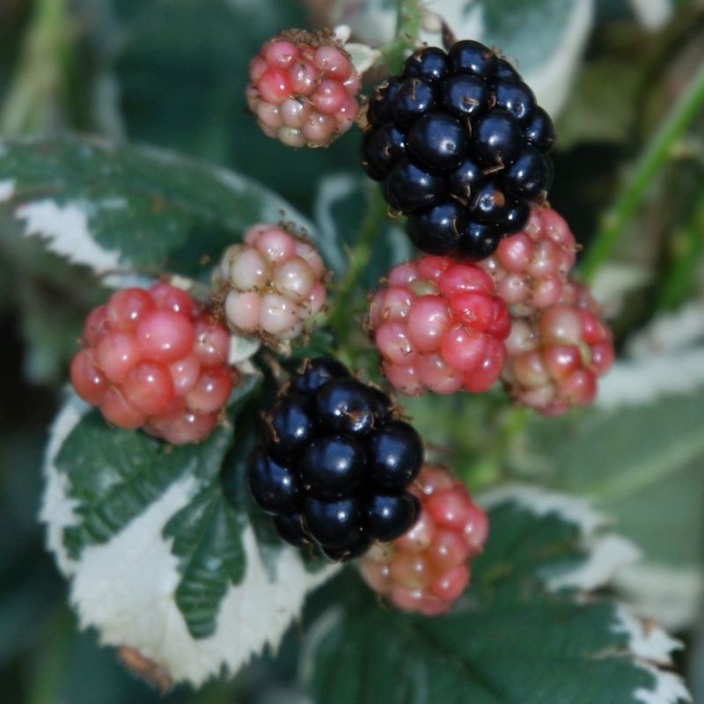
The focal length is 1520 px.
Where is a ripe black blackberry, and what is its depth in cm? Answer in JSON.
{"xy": [458, 149], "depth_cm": 14.1}
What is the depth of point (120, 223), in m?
0.179
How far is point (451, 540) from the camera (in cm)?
16.3
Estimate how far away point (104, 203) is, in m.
0.179
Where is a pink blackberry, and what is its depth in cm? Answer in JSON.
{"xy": [155, 364], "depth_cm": 15.1}
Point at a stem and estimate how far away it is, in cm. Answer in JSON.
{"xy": [356, 265], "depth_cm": 16.0}
